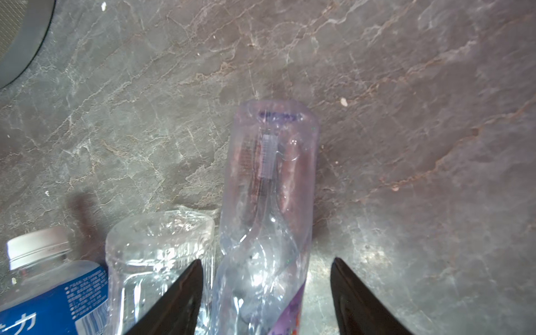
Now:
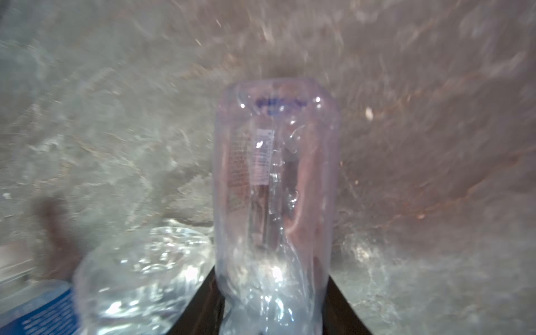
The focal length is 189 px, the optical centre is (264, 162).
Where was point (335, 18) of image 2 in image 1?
[310, 24]
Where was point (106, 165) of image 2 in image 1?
[126, 162]
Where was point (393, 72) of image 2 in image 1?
[362, 65]
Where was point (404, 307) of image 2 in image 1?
[387, 273]
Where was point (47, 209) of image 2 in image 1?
[78, 202]
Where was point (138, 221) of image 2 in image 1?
[153, 208]
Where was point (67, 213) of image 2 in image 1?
[95, 205]
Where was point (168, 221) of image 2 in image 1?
[178, 207]
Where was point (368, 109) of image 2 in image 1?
[342, 98]
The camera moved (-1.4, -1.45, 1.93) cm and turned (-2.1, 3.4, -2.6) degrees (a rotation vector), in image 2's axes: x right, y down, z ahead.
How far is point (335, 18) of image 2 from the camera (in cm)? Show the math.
In image 1: (310, 24)
Lens distortion: small, but non-square pixels can throw off triangulation
Estimated depth: about 11.6 cm
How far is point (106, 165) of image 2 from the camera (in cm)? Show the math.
In image 1: (126, 162)
Lens distortion: small
Without the rotation = (126, 162) rotated by (2.1, -3.4, 2.6) degrees = (108, 148)
Disparity in y = 148 - 165 = -17 px
Pixels from centre = 148 - 162 = -14 px
Depth = (focal length * move down - pixels from centre * move ahead) / disparity = (189 * (-1.45) - (-14) * 1.93) / (-17) = (-274.05 - (-27.02)) / (-17) = -247.03 / (-17) = 14.5 cm
